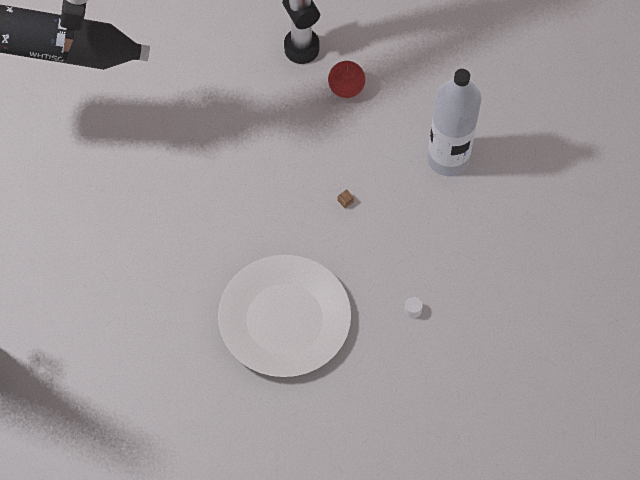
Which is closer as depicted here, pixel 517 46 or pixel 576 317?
pixel 576 317

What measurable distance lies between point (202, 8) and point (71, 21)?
0.626m

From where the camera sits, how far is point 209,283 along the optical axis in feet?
9.191

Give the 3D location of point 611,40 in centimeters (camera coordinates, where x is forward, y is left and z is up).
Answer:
(306.6, -63.3, 43.3)

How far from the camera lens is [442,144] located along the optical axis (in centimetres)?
281.0

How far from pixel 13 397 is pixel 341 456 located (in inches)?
25.02

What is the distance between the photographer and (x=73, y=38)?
2.538m

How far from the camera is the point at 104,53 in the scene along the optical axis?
261.9 cm

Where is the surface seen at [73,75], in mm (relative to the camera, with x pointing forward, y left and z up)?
(3019, 527, 352)

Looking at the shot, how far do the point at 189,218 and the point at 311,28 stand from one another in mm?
482

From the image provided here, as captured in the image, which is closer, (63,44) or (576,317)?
(63,44)

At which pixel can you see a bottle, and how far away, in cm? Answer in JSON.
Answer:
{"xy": [453, 124], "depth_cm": 273.1}

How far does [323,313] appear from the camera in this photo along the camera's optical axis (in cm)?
276.8

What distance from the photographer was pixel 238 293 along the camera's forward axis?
2776 mm

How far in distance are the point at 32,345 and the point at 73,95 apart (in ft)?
1.881

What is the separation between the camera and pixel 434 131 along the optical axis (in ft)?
9.193

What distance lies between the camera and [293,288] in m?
2.793

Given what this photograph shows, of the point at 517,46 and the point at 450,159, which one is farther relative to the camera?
the point at 517,46
